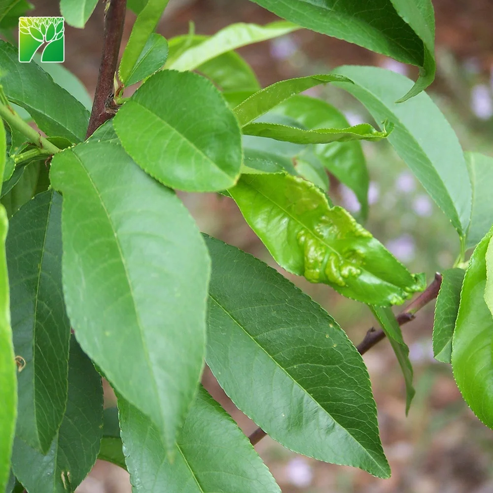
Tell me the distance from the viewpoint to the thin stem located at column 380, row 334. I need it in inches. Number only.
9.9

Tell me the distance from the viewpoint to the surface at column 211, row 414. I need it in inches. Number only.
8.4

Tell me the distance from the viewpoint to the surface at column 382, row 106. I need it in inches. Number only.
10.0

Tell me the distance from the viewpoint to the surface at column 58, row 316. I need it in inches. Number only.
7.7

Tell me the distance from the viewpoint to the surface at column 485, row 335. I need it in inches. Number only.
8.2

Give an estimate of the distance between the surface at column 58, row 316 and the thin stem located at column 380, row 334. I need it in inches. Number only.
4.1

